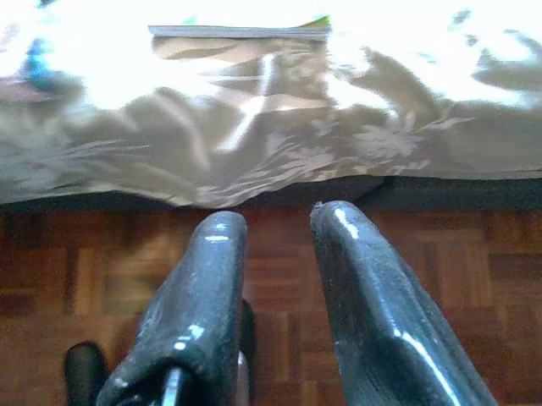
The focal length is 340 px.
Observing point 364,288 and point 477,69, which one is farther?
point 477,69

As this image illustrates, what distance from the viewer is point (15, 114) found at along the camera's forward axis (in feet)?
0.774

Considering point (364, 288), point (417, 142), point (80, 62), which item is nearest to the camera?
point (364, 288)

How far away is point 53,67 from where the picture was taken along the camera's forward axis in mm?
207

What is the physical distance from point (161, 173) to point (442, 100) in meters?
0.248

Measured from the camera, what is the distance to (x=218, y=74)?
0.215m

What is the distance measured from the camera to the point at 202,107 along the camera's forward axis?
231 mm

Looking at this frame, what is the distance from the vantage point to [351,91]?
23.6 centimetres

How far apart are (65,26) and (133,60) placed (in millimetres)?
46

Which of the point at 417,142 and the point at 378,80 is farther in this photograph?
the point at 417,142

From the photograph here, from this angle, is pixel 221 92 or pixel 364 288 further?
pixel 221 92

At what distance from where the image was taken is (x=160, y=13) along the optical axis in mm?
203

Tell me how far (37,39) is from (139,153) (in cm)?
10.4

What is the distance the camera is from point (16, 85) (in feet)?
0.682

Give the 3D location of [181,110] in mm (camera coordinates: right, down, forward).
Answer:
(-63, -63, 231)

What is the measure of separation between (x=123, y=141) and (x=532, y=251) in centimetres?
88.0

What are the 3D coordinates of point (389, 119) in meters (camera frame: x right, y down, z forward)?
(0.092, -0.063, 0.259)

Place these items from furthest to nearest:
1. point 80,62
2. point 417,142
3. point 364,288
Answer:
point 417,142 > point 80,62 > point 364,288

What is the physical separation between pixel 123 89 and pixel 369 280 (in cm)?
21.0

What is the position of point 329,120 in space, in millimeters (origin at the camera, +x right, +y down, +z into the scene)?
(44, -62, 257)

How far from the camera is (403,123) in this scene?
265mm

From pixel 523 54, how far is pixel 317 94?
0.496 ft

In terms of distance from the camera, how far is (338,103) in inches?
9.45
